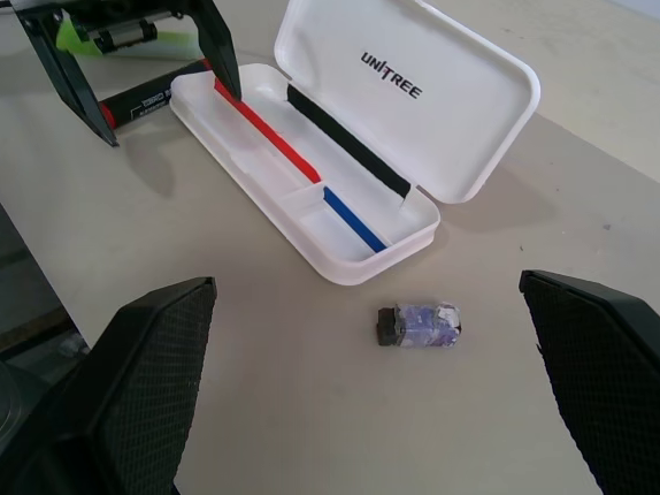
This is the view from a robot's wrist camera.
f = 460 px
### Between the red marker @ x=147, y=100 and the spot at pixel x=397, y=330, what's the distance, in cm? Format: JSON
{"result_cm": 23}

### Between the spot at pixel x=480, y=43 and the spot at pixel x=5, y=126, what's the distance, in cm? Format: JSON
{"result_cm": 28}

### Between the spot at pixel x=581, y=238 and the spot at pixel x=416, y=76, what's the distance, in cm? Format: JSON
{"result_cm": 15}

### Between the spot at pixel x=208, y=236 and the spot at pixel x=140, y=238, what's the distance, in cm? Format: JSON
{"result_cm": 3}

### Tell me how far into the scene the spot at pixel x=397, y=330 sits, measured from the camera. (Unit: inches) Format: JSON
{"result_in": 8}

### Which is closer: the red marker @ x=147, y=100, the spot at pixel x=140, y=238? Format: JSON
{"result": "spot at pixel x=140, y=238"}

